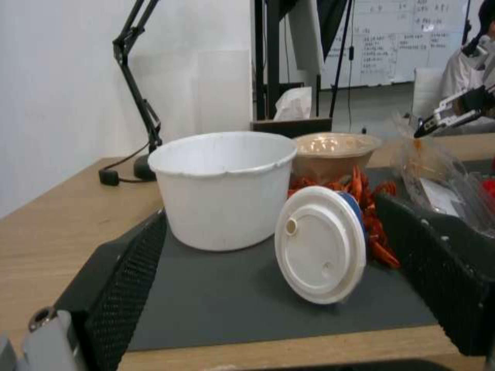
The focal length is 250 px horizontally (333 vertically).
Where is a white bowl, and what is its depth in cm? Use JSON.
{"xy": [224, 181], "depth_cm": 29.4}
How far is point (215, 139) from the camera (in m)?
0.494
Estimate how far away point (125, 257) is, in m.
0.086
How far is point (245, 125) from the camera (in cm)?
76.9
